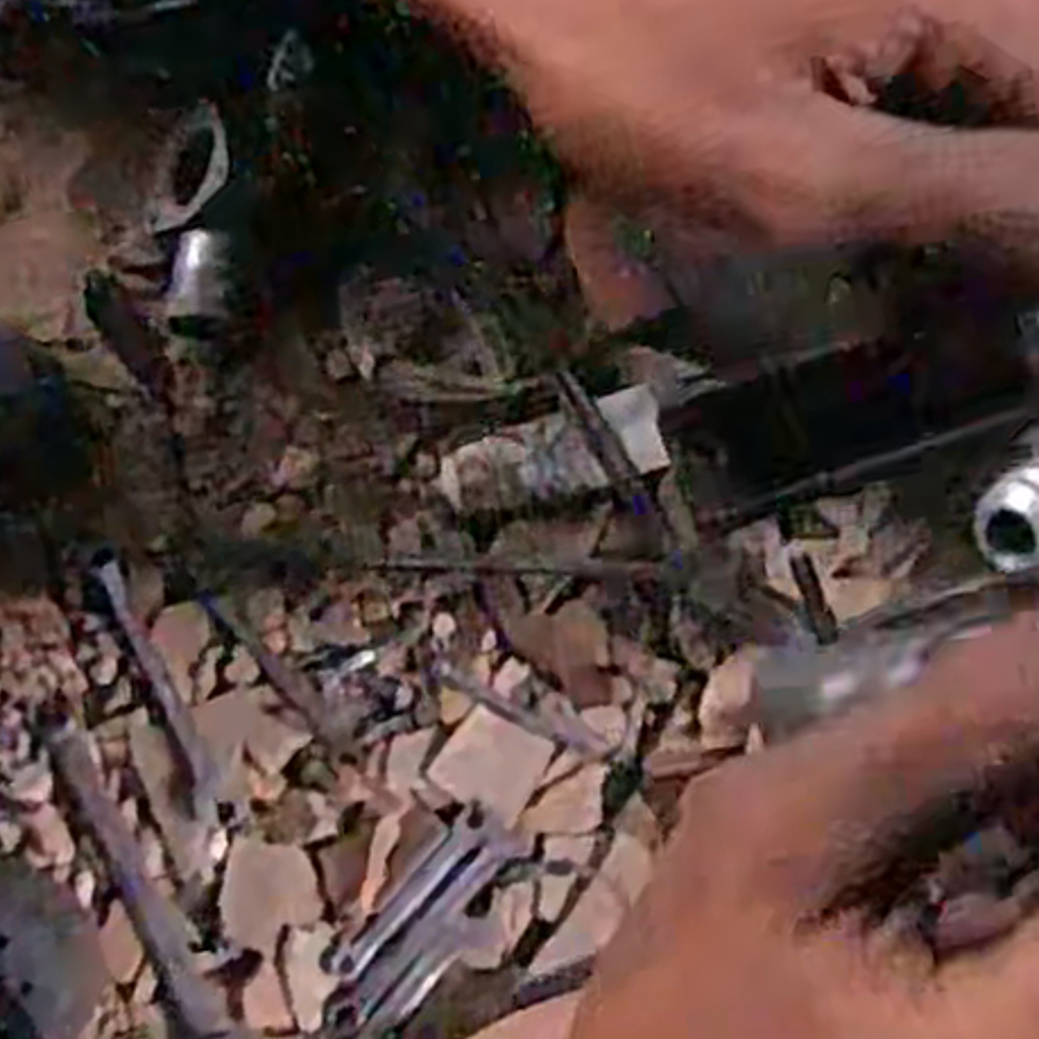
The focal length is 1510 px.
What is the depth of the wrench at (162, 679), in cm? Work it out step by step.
Opposite edges: (104, 561), (218, 824)
Physical span parallel to the image plane ≈ 14.1 cm
Apparent span = √((218 − 104)² + (824 − 561)²) = 287 px
Distance = focal length × physical span / apparent span = 1510 × 14.1 / 287 = 74.2 cm
